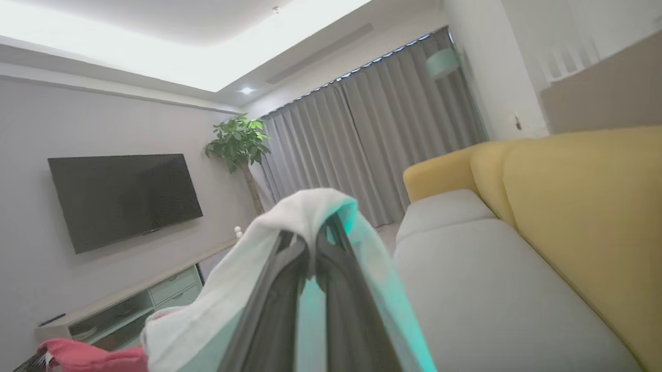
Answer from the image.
Query: If the camera were focused on the wall-mounted television, would switching to the potted plant mean focusing nearer? Return JSON.
Result: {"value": "no"}
Query: The arm sets a ruler down so it separates the wall-mounted television from the potted plant. Which side of the ruler is the wall-mounted television on in the image, right or left? Return JSON.
Result: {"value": "left"}
Query: From the camera's view, which side of the wall-mounted television should you push, right or left, to slide it toward the potted plant? Return JSON.
Result: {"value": "left"}
Query: If depth is the z coordinate along the optical axis, pointing away from the lens, is the depth of the wall-mounted television higher than that of the potted plant? Return JSON.
Result: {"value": "no"}
